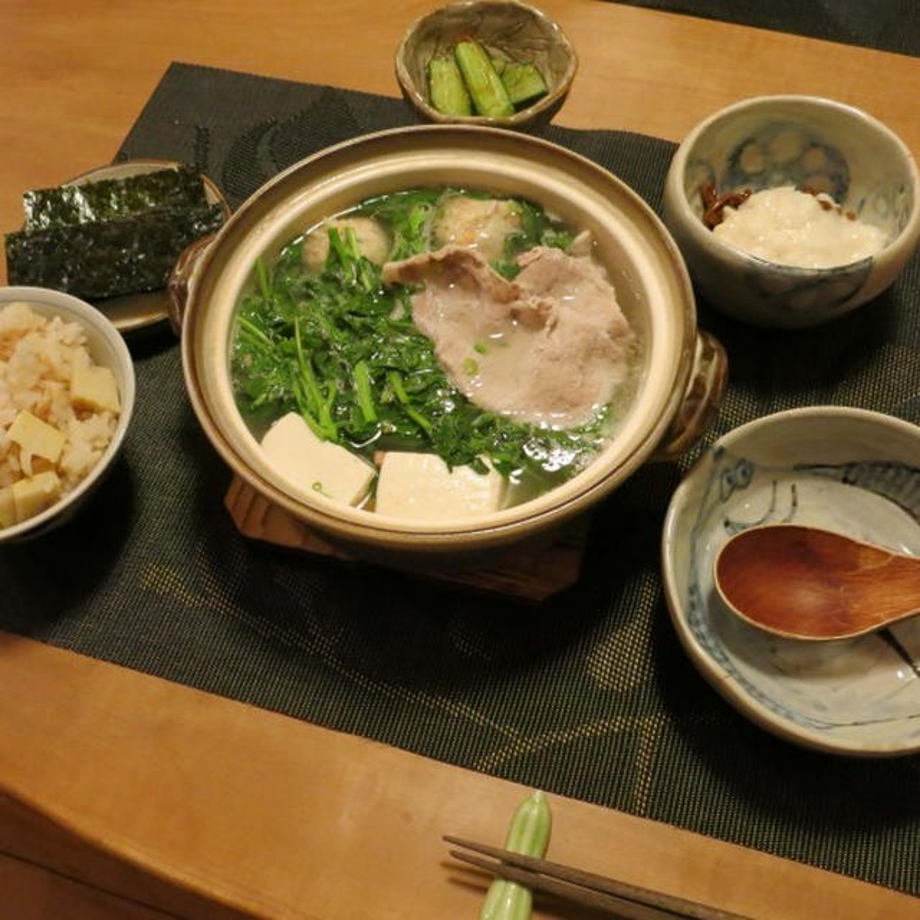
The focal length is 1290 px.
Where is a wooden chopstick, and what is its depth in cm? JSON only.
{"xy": [585, 886], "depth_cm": 47.5}
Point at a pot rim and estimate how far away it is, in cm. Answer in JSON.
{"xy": [444, 531], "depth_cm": 48.1}
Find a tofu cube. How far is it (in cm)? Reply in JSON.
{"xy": [436, 489], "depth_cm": 51.9}
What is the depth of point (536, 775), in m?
0.51
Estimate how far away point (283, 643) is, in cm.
54.9
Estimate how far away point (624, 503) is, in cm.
57.7
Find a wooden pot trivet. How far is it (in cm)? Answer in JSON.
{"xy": [477, 574], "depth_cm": 53.8}
